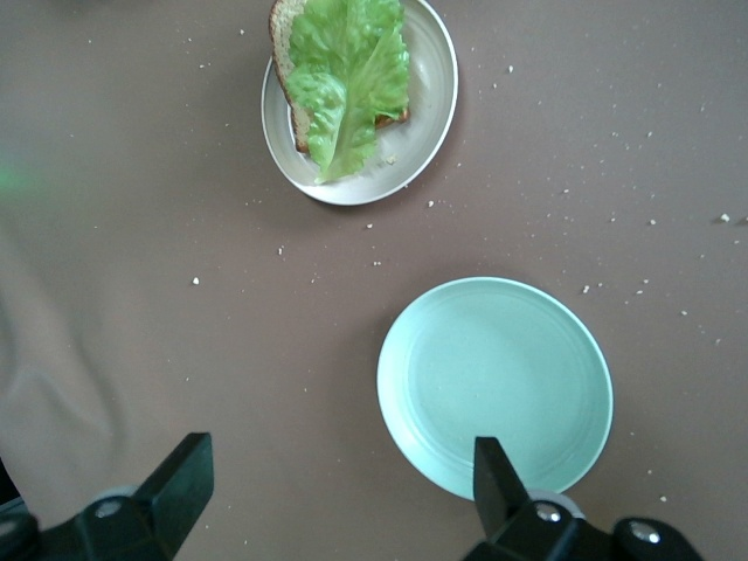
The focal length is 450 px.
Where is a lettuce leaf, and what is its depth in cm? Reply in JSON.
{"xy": [348, 53], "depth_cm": 39.8}
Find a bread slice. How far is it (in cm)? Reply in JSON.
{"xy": [299, 117], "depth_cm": 43.5}
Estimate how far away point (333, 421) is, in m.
0.478
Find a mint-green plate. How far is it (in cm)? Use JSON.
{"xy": [486, 357], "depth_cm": 40.3}
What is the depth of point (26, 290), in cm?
66.7
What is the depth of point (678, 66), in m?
0.336
